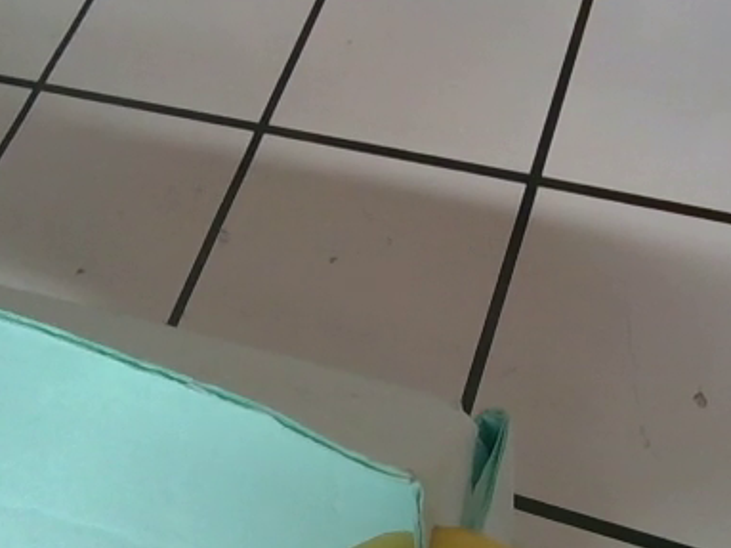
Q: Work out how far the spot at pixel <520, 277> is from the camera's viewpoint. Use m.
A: Looks like 0.231 metres.
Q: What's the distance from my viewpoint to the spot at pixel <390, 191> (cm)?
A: Roughly 25.3 centimetres from the viewpoint.
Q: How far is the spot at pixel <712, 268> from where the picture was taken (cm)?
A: Maybe 21.9 centimetres.
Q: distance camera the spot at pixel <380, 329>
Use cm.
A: The camera is 23.3 centimetres from the spot at pixel <380, 329>.
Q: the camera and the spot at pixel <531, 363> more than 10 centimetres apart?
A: yes
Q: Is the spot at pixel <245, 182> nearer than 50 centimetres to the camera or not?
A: yes
